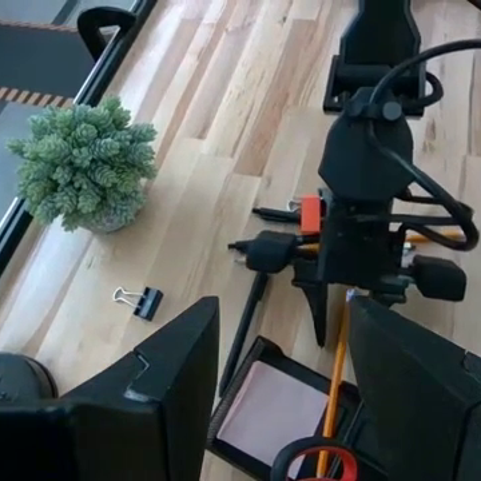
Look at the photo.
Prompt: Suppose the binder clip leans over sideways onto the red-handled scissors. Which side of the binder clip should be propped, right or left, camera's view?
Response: right

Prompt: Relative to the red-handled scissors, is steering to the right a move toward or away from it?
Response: toward

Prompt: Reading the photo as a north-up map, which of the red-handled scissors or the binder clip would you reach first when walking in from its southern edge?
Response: the red-handled scissors

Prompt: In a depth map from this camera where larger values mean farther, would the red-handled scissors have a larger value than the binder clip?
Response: no

